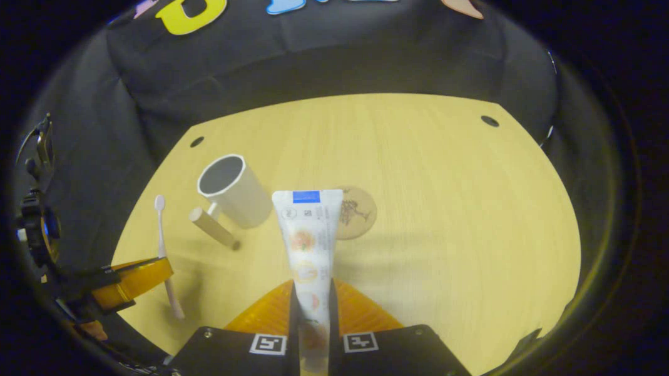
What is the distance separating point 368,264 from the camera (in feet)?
0.735

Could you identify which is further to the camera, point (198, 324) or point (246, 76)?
point (246, 76)

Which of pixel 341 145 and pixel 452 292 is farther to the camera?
pixel 341 145

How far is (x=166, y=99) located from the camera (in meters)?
0.566

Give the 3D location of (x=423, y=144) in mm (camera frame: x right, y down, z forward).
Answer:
(179, -98, 365)

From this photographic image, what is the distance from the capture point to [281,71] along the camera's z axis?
51.3 cm

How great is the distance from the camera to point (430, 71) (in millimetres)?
434

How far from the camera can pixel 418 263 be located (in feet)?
0.706

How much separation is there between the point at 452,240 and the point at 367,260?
0.120 m

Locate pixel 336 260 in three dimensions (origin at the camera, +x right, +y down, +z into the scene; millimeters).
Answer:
(4, 100, 232)

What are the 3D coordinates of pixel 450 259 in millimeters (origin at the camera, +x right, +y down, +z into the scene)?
(151, 98, 210)

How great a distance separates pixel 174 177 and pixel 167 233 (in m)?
0.206

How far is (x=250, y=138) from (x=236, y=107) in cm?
29.6

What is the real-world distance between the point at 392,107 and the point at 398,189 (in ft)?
1.042

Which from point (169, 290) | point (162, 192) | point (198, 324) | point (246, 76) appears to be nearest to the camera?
point (169, 290)

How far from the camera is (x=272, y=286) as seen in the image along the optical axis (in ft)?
0.698

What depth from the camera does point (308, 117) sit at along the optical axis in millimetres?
504

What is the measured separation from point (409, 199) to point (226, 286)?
295mm

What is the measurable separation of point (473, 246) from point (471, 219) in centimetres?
4.8

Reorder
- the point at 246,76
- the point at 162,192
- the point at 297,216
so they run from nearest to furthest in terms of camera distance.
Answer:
the point at 297,216 → the point at 162,192 → the point at 246,76

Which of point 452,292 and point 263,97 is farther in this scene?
point 263,97

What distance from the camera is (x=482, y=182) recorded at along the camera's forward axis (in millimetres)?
282

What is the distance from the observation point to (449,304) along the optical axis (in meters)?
0.170
